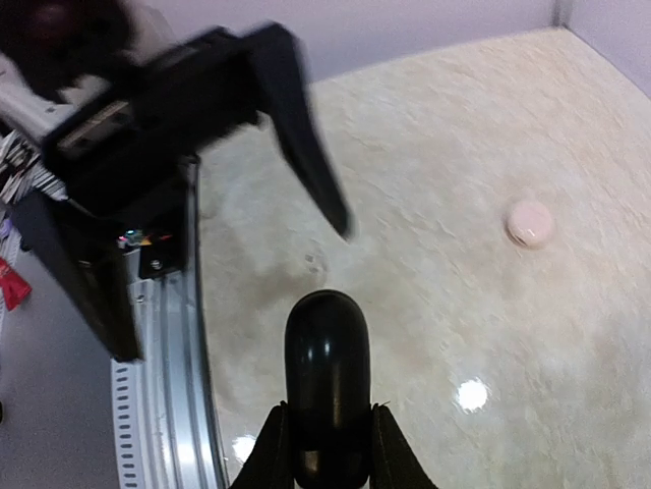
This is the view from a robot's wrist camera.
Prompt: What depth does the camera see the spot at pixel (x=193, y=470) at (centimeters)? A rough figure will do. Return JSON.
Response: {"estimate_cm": 27}

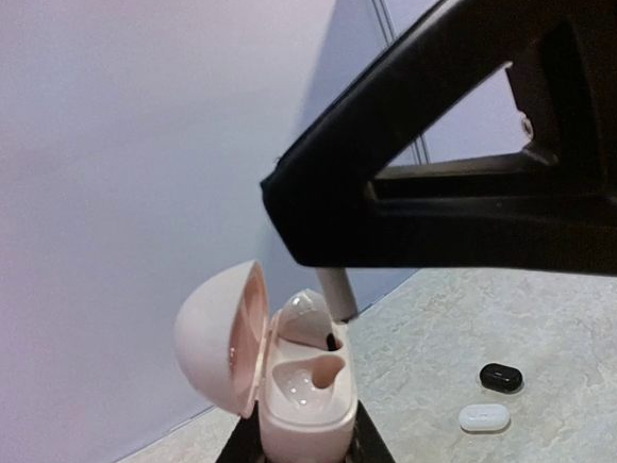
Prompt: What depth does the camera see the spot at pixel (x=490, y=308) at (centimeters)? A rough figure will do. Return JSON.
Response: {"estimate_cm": 64}

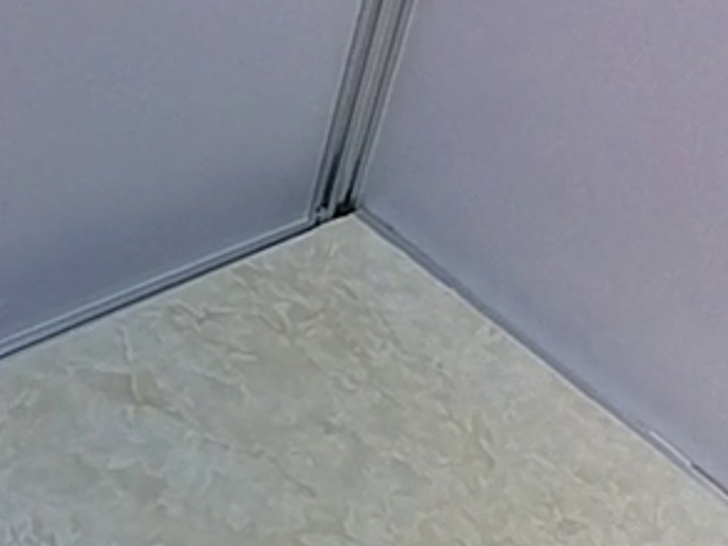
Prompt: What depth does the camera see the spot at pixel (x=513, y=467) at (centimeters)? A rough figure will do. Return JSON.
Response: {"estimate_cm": 58}

